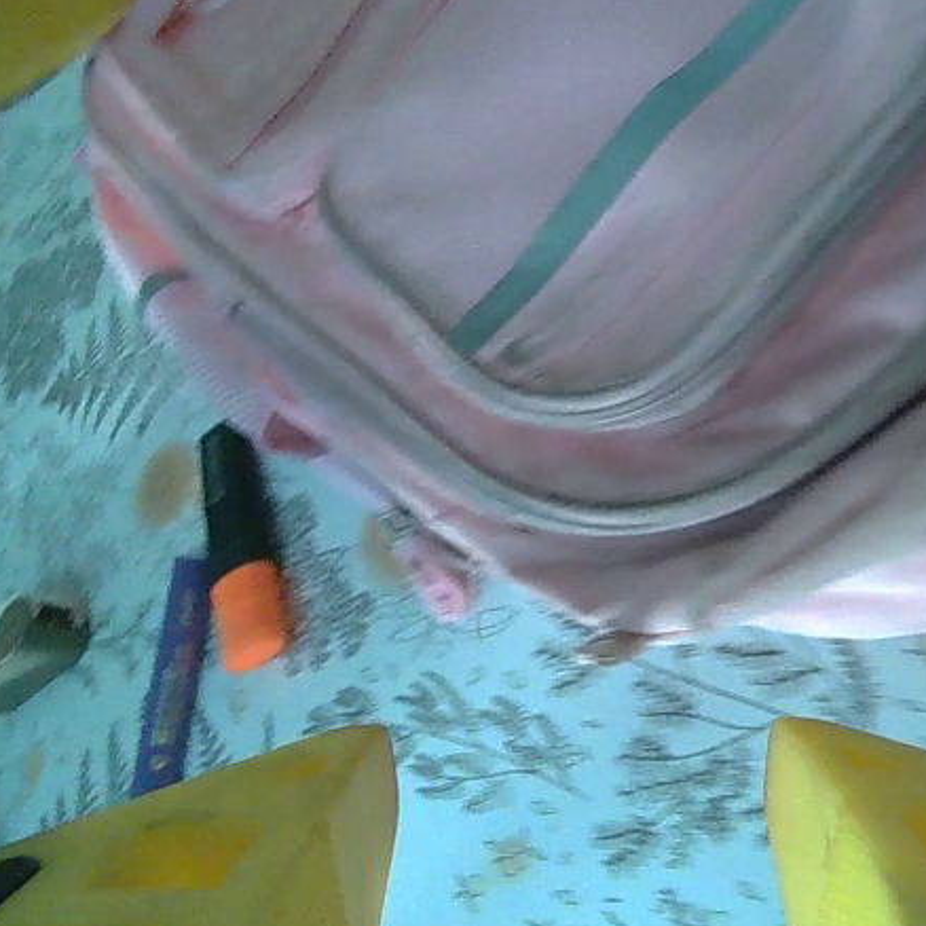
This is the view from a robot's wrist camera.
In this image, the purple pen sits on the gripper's left.
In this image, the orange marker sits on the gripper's left.
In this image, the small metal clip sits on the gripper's left.
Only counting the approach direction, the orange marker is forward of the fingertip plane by 185mm.
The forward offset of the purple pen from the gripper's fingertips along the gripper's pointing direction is 177mm.
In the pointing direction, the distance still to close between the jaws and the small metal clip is 205mm.
